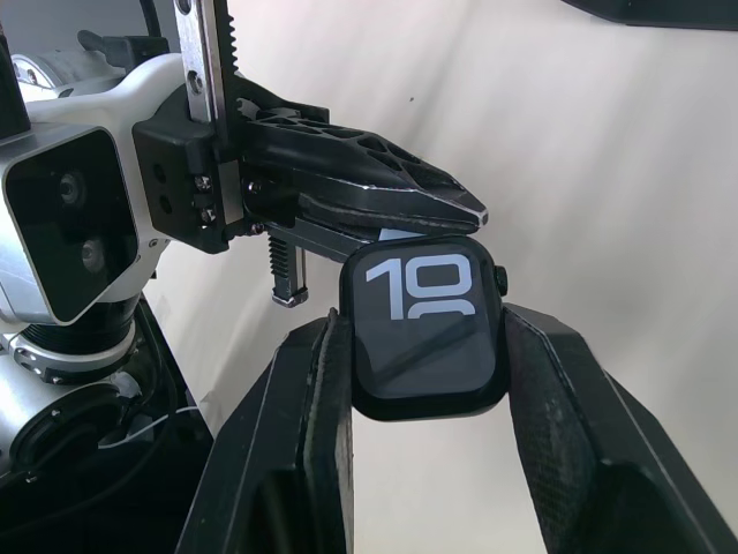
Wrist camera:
**which of the spot at (201, 324) and the spot at (626, 75) does the camera see from farther away**
spot at (201, 324)

**Please tell me the depth of the spot at (589, 155) as seen from the camera. In m, please.**
0.177

**Can you estimate how far the spot at (595, 218) is from the spot at (572, 219)? In m, please.**
0.009

**The spot at (147, 195): more than 0.1 metres from the lens or not? Return a boolean.**
True

**please estimate depth for the spot at (285, 188)
In m, please.**
0.135

